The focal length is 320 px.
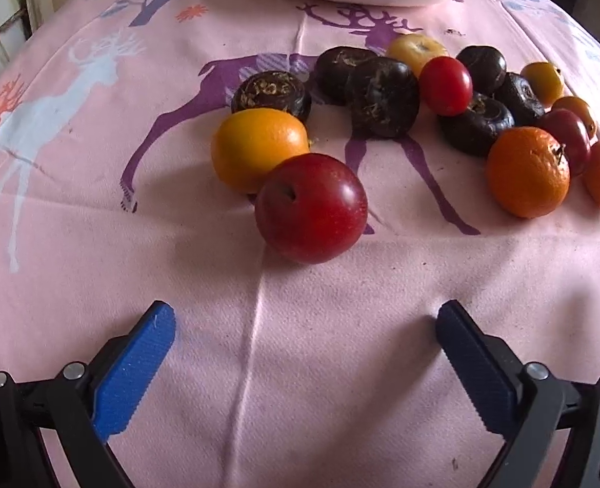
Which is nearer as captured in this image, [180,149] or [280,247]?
[280,247]

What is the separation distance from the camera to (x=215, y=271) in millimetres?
123

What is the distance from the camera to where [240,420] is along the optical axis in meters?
0.096

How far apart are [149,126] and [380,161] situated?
0.435ft

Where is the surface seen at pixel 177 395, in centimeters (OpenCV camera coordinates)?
(-4.5, 5.6, 10.0)

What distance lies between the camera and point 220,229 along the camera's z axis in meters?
0.132

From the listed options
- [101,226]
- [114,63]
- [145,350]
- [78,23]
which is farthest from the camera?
[78,23]

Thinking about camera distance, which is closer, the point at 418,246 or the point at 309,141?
the point at 418,246

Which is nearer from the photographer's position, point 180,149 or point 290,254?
point 290,254

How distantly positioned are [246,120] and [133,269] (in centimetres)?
8.0

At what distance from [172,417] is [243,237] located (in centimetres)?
7.8

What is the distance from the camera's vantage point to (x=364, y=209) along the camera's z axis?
0.353ft

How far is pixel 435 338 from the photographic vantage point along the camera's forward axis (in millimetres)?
108

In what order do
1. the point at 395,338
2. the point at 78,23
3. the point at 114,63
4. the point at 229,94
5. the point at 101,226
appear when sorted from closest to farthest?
the point at 395,338 → the point at 101,226 → the point at 229,94 → the point at 114,63 → the point at 78,23

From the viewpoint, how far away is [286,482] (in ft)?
0.282

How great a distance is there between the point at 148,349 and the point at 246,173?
73 millimetres

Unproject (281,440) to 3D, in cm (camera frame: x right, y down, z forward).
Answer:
(-0.6, 6.7, 9.3)

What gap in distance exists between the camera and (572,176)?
0.130m

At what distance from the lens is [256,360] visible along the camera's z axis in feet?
0.352

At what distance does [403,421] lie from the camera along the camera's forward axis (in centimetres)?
9.4

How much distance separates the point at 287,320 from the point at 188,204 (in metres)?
0.069

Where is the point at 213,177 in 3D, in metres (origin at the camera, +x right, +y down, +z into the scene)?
(-0.041, -0.031, 0.144)

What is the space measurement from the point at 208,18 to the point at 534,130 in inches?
10.39
